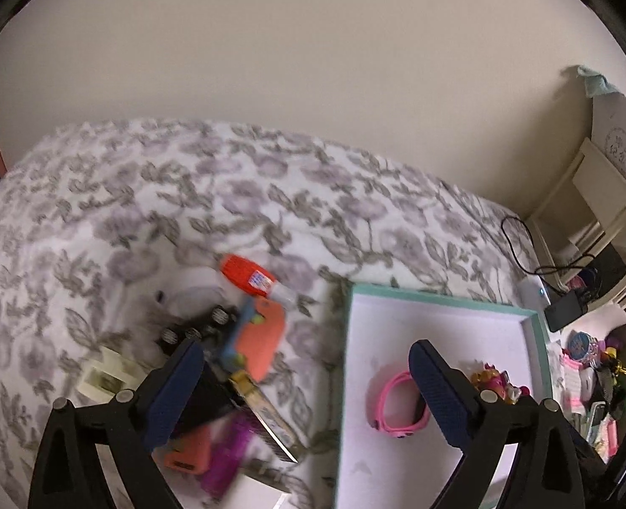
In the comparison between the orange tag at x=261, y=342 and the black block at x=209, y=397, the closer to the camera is the black block.
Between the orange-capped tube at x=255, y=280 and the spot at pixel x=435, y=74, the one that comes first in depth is the orange-capped tube at x=255, y=280.
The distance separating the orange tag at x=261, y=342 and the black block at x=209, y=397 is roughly 6.5 centimetres.
